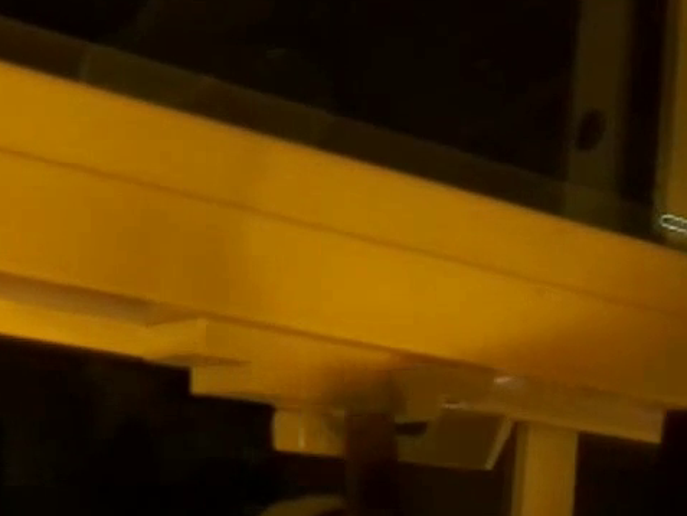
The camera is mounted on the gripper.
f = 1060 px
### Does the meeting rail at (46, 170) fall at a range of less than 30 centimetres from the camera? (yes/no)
Yes.

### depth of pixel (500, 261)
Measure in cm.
20.0 centimetres.

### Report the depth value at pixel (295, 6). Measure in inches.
9.1 inches.

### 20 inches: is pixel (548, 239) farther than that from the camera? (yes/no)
No.

